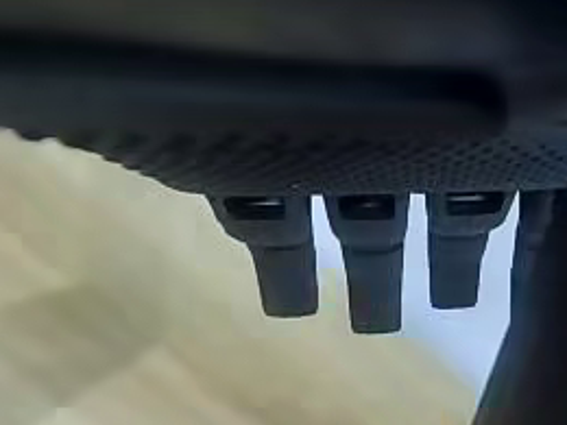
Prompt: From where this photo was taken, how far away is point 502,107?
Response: 0.060 m

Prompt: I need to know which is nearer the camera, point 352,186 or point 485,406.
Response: point 485,406

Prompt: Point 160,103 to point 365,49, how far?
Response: 0.021 m

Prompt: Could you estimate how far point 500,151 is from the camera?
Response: 0.075 m

